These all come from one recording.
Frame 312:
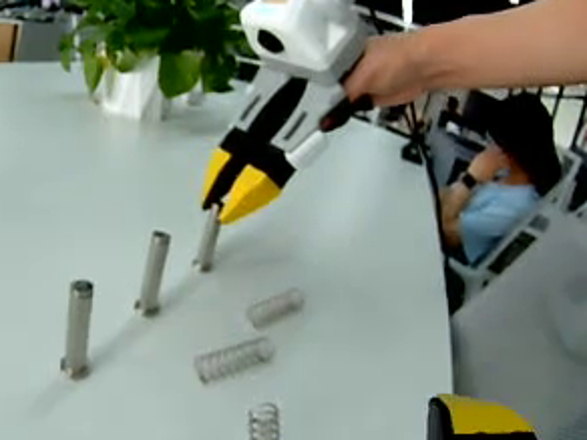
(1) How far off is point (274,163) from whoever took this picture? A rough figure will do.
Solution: 30 centimeters
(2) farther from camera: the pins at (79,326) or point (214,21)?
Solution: Point (214,21)
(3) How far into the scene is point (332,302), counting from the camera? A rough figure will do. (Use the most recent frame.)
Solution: 37 centimeters
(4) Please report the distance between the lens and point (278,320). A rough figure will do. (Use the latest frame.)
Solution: 31 centimeters
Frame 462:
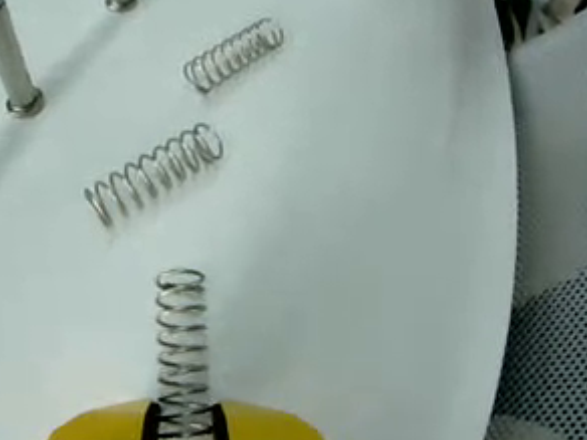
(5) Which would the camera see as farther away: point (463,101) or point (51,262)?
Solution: Point (463,101)
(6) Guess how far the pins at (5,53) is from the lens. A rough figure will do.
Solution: 12 centimeters
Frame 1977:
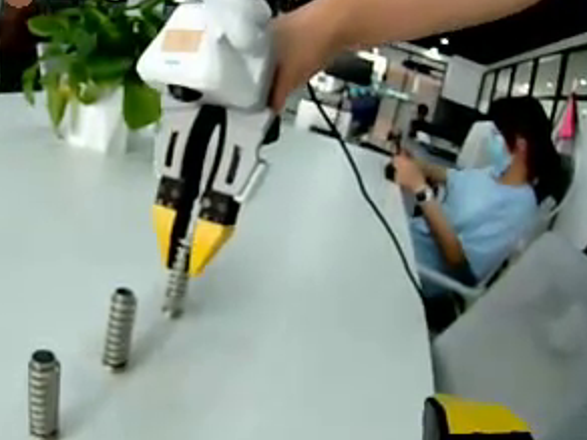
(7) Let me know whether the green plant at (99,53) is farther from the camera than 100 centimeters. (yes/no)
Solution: No
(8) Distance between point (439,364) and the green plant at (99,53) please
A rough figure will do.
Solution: 64 centimeters
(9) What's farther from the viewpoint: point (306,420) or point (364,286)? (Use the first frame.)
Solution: Point (364,286)
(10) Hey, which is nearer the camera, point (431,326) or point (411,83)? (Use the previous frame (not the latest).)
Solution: Point (431,326)
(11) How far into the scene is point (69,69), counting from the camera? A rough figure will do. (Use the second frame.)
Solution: 17 centimeters
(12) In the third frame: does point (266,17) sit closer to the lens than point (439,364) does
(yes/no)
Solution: Yes
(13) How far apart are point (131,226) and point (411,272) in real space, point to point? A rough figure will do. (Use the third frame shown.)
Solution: 37 centimeters
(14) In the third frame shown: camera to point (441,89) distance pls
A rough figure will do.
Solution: 580 centimeters
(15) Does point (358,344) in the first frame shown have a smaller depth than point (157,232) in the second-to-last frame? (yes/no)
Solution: No
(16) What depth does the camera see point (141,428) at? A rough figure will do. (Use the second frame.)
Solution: 9 centimeters
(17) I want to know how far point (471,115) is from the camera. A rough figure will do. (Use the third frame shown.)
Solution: 339 centimeters
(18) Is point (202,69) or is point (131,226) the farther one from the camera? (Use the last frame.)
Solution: Point (131,226)
